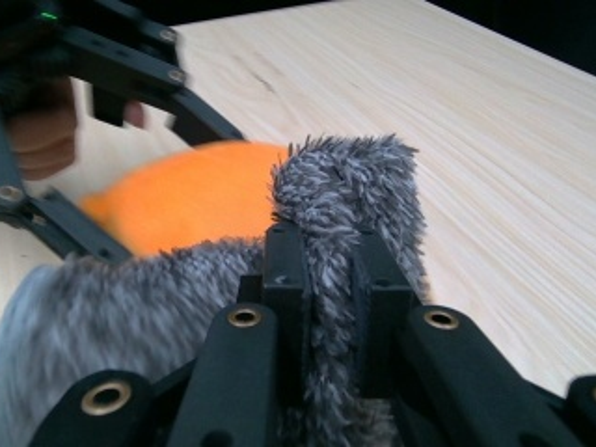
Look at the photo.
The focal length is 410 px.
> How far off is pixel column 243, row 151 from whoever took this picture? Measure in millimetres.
149
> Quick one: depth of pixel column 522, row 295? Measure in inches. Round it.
9
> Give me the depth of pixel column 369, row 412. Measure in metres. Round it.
0.08
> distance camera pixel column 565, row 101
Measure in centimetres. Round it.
41
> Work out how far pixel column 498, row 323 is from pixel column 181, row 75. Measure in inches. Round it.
8
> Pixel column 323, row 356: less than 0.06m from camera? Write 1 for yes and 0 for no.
0
